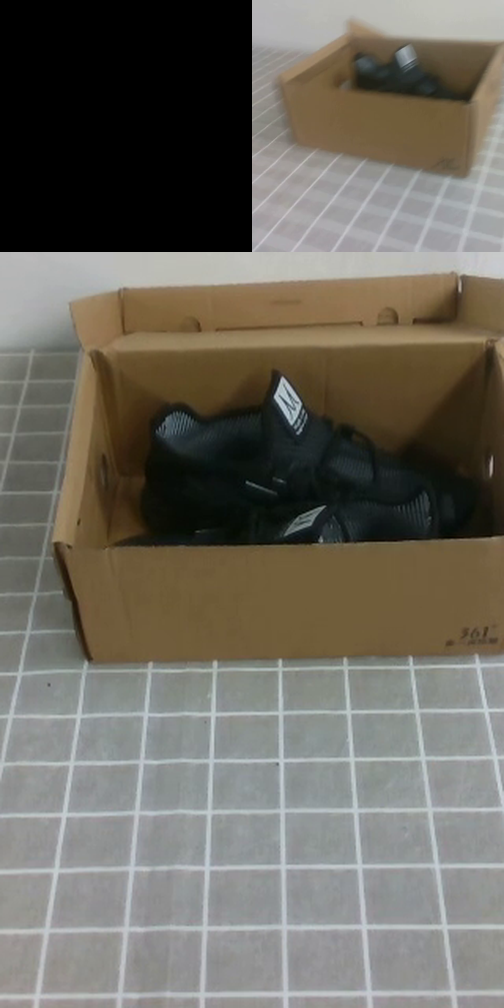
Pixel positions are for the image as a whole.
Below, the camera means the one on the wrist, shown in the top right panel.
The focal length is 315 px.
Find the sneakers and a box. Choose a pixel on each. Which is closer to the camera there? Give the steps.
Sneakers: pixel (399, 73), depth ≈ 56.7 cm
Box: pixel (378, 126), depth ≈ 47.5 cm
Depths: 47.5 < 56.7
Closer to the camera: box
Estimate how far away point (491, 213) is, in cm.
40.8
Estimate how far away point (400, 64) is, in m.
0.571
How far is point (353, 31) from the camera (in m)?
0.657
